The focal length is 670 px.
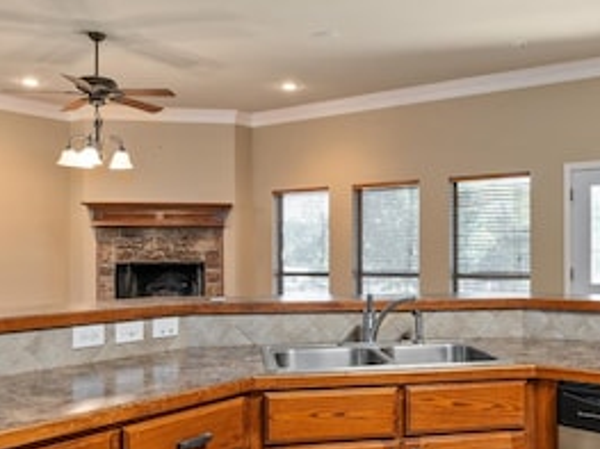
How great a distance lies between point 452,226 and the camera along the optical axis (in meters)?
6.38

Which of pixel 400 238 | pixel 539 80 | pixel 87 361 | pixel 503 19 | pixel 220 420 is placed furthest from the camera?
pixel 400 238

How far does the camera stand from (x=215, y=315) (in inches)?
110

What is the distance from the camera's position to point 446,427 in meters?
2.19

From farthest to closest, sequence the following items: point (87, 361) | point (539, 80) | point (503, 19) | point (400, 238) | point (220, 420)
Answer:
point (400, 238) > point (539, 80) > point (503, 19) > point (87, 361) > point (220, 420)

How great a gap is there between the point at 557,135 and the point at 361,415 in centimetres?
426

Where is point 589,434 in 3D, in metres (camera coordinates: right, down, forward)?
(0.94, 0.68, 2.08)

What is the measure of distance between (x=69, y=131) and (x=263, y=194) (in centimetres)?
227

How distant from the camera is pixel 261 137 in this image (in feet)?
26.0

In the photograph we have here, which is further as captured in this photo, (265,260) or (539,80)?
(265,260)

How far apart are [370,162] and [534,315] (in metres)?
4.31

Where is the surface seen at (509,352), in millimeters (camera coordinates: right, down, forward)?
(811, 489, 2488)

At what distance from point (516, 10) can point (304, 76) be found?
2389 millimetres

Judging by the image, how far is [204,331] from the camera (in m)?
2.78

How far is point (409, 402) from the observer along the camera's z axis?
2.19 metres

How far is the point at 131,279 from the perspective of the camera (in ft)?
26.1

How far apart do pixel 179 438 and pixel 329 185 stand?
18.1ft

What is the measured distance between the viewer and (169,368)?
2.35m

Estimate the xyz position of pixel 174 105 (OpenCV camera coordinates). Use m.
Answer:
(-1.34, -1.32, 7.59)

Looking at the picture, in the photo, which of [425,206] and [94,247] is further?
[94,247]

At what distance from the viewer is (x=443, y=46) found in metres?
5.15

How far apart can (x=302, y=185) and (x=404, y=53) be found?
251 cm

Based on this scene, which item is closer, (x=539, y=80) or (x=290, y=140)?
(x=539, y=80)
